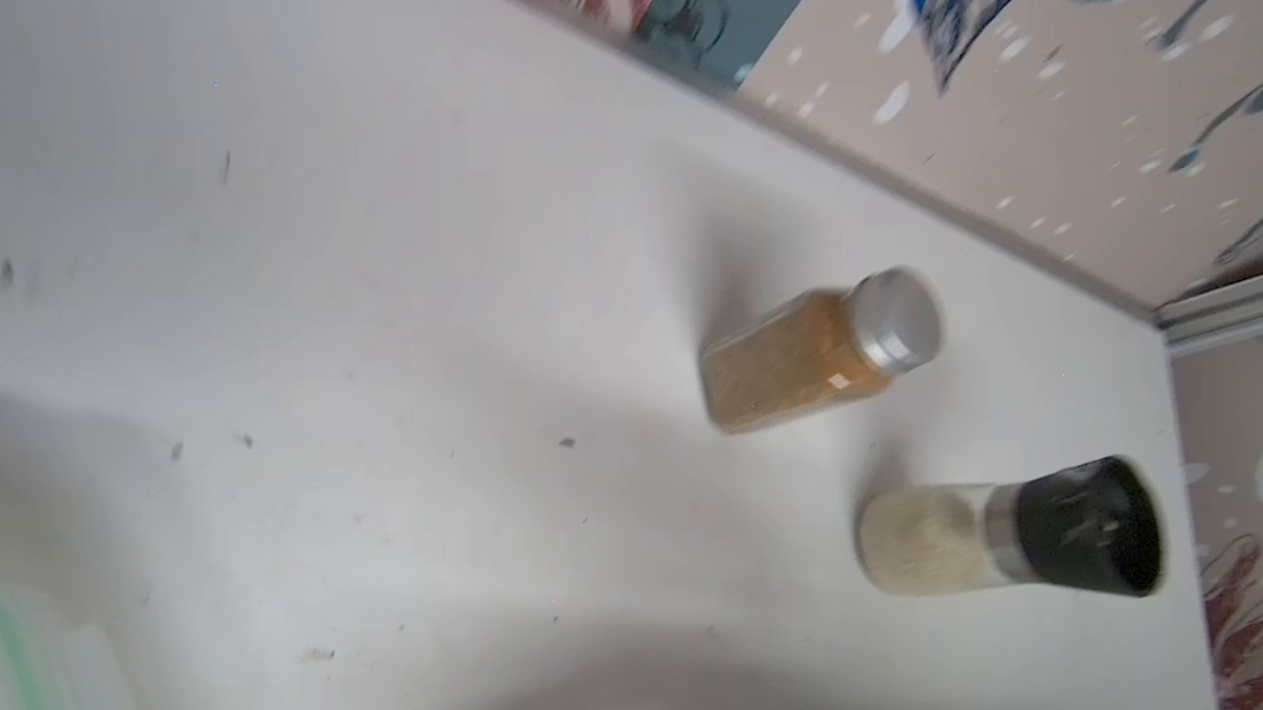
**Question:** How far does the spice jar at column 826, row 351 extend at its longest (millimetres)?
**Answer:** 118 millimetres

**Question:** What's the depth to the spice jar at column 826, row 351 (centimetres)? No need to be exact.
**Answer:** 29 centimetres

